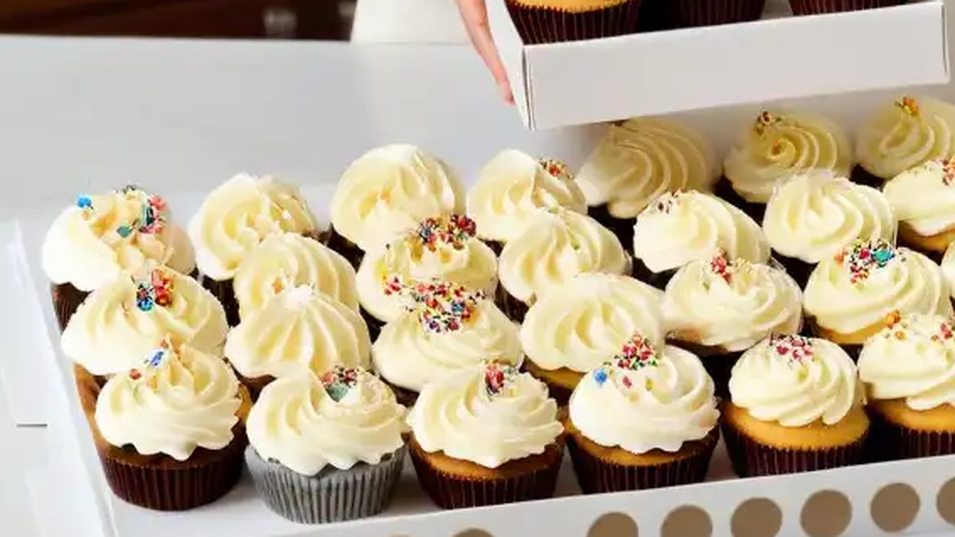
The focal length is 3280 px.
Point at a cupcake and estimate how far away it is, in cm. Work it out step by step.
Position in the image: (170, 430)
Opposite edges: (150, 507), (191, 352)
Apparent size = √((191 - 150)² + (507 - 352)²) = 160 px
Actual size ≈ 6.9 cm
Distance = focal length · actual size / apparent size = 3280 · 6.9 / 160 = 141.4 cm
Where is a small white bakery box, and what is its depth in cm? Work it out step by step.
Position in the image: (713, 51)
Opposite edges: (496, 44), (947, 51)
Apparent size = √((947 - 496)² + (51 - 44)²) = 451 px
Actual size ≈ 21.0 cm
Distance = focal length · actual size / apparent size = 3280 · 21.0 / 451 = 152.7 cm
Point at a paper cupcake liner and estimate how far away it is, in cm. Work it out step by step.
Position in the image: (327, 490)
Opposite edges: (256, 490), (398, 483)
Apparent size = √((398 - 256)² + (490 - 483)²) = 142 px
Actual size ≈ 6.0 cm
Distance = focal length · actual size / apparent size = 3280 · 6.0 / 142 = 138.6 cm
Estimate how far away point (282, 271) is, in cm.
154.3
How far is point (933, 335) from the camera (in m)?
1.476
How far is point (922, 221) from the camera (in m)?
1.608
